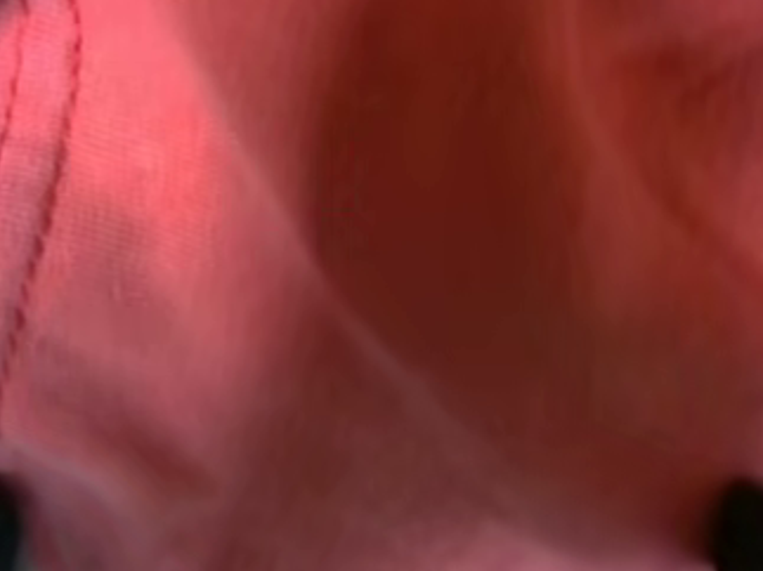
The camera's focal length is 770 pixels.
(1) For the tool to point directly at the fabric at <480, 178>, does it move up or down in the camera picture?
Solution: up
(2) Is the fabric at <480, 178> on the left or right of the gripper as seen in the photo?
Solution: right
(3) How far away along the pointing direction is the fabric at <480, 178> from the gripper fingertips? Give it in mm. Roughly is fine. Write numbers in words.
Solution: ten millimetres
